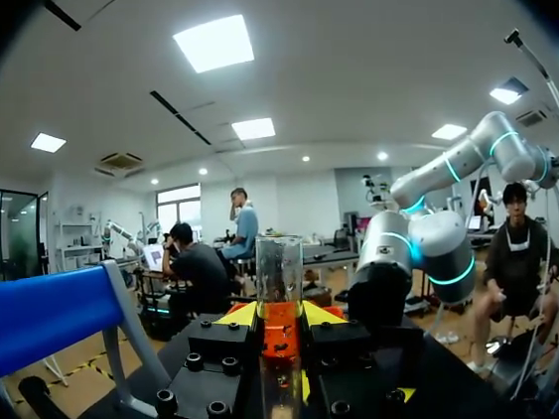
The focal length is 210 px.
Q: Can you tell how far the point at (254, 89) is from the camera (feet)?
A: 7.2
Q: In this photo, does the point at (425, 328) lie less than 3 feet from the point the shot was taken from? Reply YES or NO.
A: NO
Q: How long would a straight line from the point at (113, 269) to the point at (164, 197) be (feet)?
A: 20.3
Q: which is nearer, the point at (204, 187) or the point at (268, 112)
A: point at (268, 112)
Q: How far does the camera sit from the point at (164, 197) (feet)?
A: 18.0
